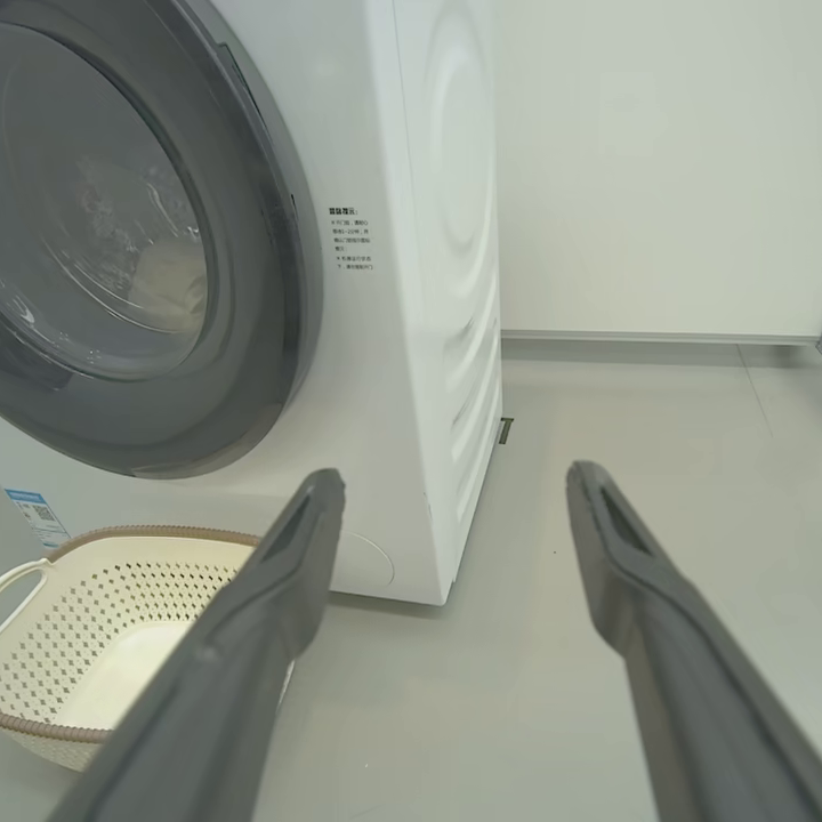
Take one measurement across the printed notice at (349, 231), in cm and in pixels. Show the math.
Physical size ≈ 4.6 cm
Opposite edges: (349, 207), (351, 270)
Apparent size = sqrt((351 - 349)^2 + (270 - 207)^2) = 63 px
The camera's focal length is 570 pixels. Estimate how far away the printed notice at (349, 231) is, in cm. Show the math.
Depth = focal length * physical size / apparent size = 570 * 4.6 / 63 = 41.6 cm
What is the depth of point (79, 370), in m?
0.56
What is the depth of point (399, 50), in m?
0.39
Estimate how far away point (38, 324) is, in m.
0.57
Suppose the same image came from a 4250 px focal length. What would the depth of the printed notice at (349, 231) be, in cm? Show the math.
Depth = focal length * physical size / apparent size = 4250 * 4.6 / 63 = 310.3 cm
